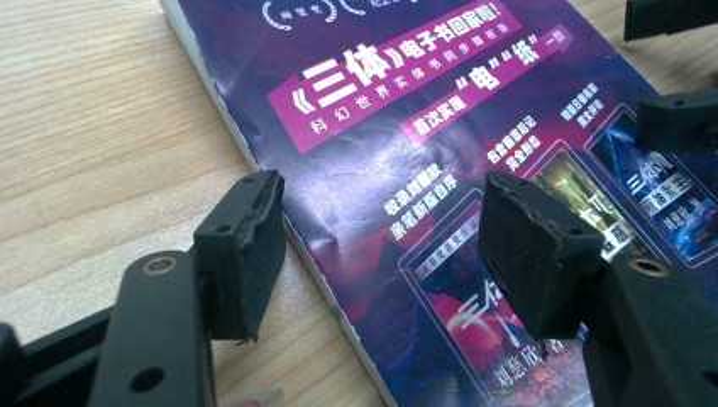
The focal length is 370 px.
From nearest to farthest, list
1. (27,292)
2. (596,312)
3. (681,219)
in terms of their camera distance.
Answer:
1. (596,312)
2. (27,292)
3. (681,219)

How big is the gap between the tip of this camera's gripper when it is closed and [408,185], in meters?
0.01

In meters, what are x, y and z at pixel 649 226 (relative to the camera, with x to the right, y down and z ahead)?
(0.109, 0.008, 0.137)

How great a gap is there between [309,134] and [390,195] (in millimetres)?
33

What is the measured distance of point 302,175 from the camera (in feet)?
0.37

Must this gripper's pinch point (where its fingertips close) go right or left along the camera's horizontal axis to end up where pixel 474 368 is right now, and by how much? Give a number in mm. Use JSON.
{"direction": "right", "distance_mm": 22}

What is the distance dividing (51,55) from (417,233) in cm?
13.2

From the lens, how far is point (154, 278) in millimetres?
65

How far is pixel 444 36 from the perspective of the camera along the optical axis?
15.5 centimetres

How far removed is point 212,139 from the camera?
12.0 centimetres

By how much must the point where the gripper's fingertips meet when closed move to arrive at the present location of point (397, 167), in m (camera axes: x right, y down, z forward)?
(0.003, -0.014, 0.011)

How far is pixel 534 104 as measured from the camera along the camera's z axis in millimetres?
150

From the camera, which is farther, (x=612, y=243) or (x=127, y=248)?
(x=612, y=243)

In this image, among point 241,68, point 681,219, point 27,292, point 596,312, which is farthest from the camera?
point 681,219

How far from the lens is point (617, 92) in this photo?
0.17 m

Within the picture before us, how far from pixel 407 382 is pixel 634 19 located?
21.0 centimetres

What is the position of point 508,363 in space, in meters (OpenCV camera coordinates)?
(0.042, 0.045, 0.103)

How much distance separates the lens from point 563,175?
13.7cm

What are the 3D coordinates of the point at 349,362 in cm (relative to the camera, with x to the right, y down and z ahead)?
(-0.3, 4.4, 10.1)

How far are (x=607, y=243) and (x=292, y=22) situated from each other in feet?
0.46

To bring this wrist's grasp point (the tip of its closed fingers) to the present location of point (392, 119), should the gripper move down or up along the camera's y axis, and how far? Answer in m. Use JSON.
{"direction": "up", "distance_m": 0.031}

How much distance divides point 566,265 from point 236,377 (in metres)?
0.08

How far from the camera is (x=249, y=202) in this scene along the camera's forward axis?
7.8cm

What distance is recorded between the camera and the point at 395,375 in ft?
0.31

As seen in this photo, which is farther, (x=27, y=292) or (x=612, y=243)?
(x=612, y=243)

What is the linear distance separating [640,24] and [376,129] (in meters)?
0.17

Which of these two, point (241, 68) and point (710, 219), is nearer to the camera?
point (241, 68)
